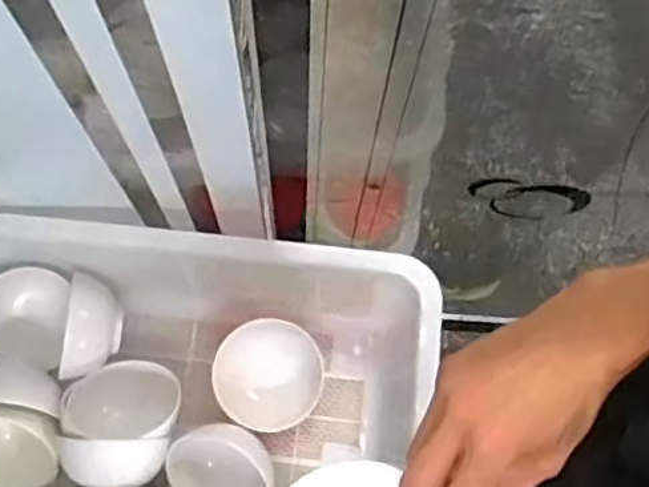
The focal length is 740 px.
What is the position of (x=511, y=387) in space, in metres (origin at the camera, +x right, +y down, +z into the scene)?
(0.101, 0.078, 0.406)

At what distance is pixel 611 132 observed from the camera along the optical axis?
1.806 m

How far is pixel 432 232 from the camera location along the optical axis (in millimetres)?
1614

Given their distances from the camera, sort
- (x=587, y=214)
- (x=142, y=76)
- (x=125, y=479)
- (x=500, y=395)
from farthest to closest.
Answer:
(x=587, y=214)
(x=125, y=479)
(x=142, y=76)
(x=500, y=395)

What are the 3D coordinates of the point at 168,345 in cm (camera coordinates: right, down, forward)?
(-18.9, 12.3, 88.9)

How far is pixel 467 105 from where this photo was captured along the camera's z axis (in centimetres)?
174.4

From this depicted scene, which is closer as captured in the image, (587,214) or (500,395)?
(500,395)

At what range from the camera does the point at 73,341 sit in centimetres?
80.5

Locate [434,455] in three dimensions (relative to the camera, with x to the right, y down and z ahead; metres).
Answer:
(0.060, 0.116, 0.408)

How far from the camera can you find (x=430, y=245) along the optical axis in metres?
1.611

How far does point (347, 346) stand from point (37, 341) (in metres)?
0.387

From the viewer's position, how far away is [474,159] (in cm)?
171.5

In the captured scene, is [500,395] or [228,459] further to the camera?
[228,459]

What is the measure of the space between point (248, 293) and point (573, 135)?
120.1 cm

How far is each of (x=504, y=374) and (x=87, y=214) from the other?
0.544 meters

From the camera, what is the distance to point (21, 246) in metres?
0.794

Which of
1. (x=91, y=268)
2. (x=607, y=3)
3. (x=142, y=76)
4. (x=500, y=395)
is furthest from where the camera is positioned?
(x=607, y=3)

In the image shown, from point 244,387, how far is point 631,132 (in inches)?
52.90

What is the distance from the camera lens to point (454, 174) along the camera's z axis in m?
1.618

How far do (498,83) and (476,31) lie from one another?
137 mm

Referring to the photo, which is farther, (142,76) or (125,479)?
(125,479)

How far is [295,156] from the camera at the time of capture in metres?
0.878

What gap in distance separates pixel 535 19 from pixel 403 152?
3.830 feet
